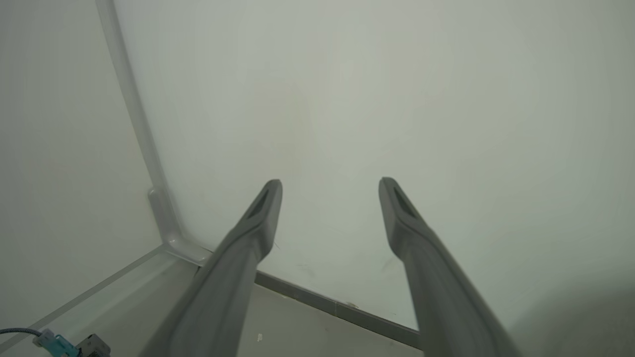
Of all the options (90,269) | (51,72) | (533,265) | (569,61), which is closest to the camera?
(569,61)

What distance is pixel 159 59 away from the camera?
0.53 metres

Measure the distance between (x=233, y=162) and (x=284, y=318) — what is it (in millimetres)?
387

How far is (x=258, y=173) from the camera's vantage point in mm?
519

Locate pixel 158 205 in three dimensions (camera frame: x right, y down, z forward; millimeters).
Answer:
(-435, 80, 657)

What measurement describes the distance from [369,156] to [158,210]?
59.9cm

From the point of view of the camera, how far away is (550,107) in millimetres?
269

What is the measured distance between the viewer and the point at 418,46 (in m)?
0.31

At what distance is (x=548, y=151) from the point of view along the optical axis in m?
0.28

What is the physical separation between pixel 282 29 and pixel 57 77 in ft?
1.52

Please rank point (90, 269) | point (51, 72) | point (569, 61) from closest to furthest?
point (569, 61), point (51, 72), point (90, 269)

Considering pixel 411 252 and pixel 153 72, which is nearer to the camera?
pixel 411 252

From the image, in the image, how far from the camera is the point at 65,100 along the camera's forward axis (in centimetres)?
46.7

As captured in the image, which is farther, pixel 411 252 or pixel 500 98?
pixel 500 98

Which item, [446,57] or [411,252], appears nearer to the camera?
[411,252]

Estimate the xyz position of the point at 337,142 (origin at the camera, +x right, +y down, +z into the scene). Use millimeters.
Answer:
(34, -58, 409)

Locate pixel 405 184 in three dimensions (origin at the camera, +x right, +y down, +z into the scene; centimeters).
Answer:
(13.8, 1.2, 38.4)

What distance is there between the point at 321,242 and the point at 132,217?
49.5 cm

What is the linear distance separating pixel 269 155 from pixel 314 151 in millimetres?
102

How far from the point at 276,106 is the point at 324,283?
1.312 feet

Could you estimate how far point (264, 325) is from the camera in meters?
0.56

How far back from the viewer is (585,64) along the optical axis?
9.49 inches

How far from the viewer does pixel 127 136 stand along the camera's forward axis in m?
0.58
